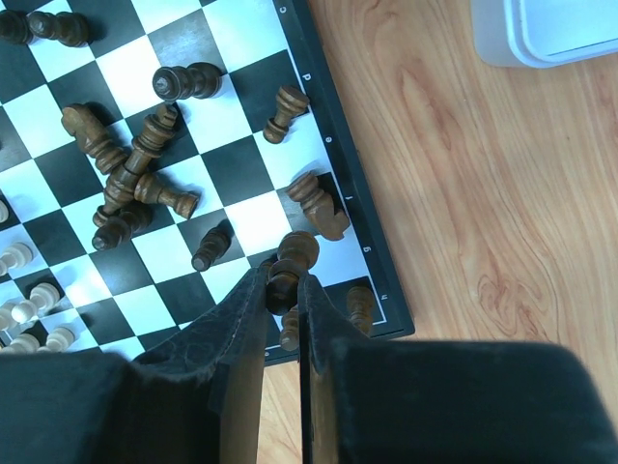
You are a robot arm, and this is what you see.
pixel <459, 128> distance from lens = 216 millimeters
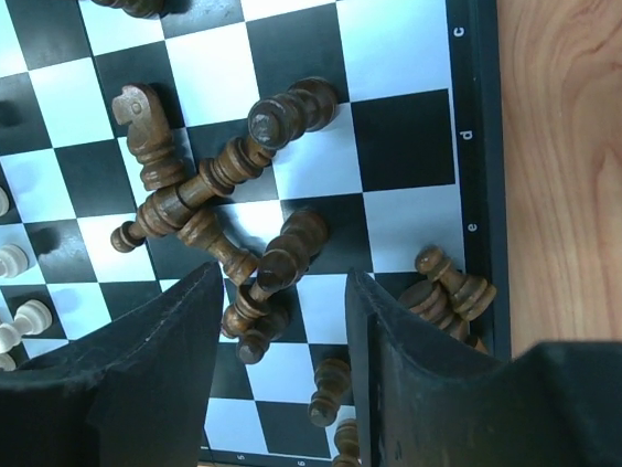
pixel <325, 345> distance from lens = 197 millimeters
